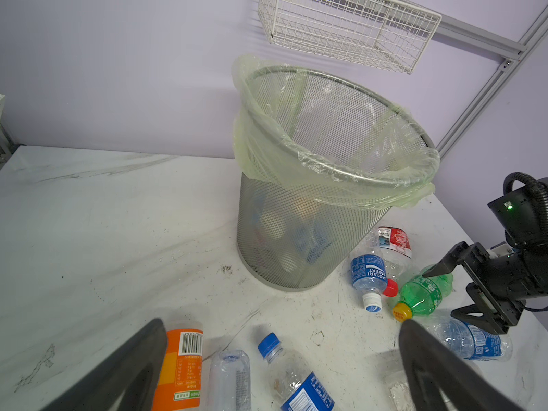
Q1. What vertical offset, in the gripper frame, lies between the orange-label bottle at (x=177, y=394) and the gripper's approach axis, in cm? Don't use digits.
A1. down by twenty centimetres

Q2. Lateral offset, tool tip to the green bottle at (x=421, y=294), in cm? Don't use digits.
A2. right by twenty-six centimetres

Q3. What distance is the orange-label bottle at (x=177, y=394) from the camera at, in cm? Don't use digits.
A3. twenty-five centimetres

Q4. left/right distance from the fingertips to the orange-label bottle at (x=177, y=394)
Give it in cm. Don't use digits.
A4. left by twelve centimetres

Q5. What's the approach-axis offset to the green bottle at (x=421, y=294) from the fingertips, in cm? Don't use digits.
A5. twenty-five centimetres

